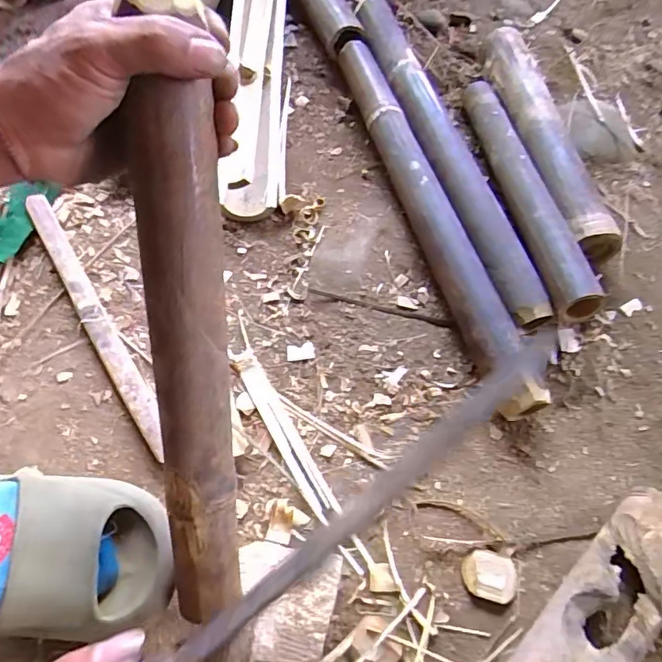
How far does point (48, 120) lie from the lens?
0.784 feet

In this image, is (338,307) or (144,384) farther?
(338,307)

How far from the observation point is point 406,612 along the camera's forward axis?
1.379 feet

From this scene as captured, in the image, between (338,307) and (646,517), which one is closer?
(646,517)

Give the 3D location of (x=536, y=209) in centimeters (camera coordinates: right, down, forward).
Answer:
(22.5, -13.3, 56.0)

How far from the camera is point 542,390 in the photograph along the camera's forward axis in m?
0.478

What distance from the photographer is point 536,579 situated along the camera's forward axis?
438 millimetres

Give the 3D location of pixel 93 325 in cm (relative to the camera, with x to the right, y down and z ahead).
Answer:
(-24.8, -0.6, 53.1)

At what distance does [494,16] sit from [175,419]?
0.860m

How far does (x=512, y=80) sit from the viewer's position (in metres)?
0.702

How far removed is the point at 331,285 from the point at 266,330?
0.087 m

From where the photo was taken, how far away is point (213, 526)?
13.18 inches

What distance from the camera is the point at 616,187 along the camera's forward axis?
67.6 cm

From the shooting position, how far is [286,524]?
0.456 meters

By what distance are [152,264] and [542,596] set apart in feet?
1.341

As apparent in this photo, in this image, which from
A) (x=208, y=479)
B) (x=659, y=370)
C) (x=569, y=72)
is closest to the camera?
(x=208, y=479)

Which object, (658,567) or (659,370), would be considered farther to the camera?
(659,370)

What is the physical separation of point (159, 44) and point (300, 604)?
1.204 ft

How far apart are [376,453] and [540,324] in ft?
0.752

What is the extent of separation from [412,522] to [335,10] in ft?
2.314

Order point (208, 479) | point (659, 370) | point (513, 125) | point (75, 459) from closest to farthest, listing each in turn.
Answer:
point (208, 479) → point (75, 459) → point (659, 370) → point (513, 125)

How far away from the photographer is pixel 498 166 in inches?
24.82

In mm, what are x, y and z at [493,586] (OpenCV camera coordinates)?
(135, 213, 425)
